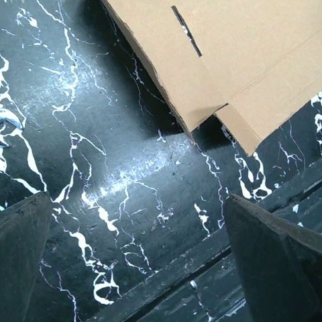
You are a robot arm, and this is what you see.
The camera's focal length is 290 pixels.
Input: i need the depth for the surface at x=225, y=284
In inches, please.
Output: 14.2 inches
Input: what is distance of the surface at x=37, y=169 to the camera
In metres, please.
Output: 0.268 metres
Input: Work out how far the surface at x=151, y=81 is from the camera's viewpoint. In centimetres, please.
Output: 30.6 centimetres
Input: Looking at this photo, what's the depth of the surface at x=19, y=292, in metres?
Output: 0.106 metres
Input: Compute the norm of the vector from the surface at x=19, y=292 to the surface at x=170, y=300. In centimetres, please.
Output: 26.0 centimetres
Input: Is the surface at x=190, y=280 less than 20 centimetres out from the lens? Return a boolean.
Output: false
